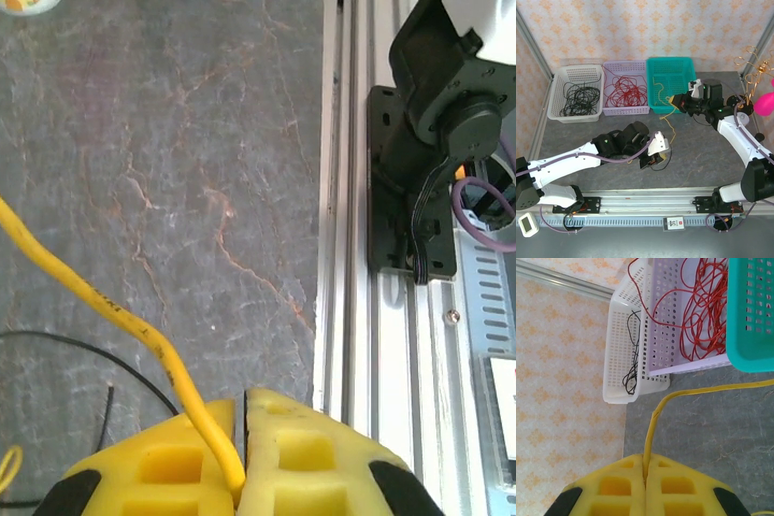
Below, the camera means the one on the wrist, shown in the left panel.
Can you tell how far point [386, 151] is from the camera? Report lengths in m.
0.348 m.
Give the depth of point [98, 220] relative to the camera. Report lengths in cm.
32.9 cm.
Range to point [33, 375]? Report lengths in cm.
27.4 cm.
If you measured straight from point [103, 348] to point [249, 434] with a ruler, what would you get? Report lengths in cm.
24.2 cm.
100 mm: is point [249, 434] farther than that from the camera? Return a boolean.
False
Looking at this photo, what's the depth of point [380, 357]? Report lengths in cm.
30.7 cm.
